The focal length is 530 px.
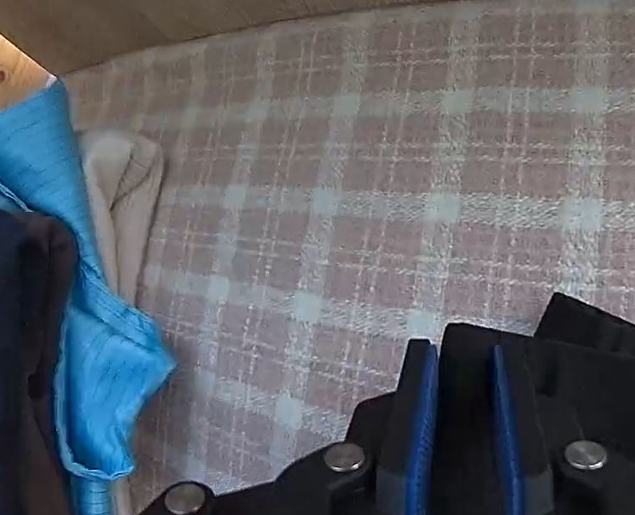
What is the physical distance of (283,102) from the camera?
0.261 meters

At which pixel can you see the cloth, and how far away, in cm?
(633, 197), 16.1 cm

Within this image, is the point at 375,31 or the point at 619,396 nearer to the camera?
the point at 619,396

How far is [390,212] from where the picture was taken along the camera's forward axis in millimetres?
215

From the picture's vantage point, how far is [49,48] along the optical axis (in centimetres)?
37.5

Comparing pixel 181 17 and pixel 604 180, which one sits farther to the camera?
pixel 181 17

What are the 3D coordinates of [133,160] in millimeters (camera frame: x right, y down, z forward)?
(-109, -52, 289)

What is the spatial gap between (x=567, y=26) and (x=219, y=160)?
0.607 feet

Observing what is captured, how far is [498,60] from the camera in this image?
0.201 m

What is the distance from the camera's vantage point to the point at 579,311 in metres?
0.165

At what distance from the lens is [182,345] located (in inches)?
10.49

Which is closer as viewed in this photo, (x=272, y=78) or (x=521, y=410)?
(x=521, y=410)

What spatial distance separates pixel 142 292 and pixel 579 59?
0.257m

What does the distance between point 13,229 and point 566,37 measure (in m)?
0.252

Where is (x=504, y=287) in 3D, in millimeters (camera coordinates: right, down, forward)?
(68, 12, 183)

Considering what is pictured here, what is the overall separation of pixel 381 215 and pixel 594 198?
0.283 feet

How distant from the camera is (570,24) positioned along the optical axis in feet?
0.613

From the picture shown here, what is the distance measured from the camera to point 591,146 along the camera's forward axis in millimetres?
173
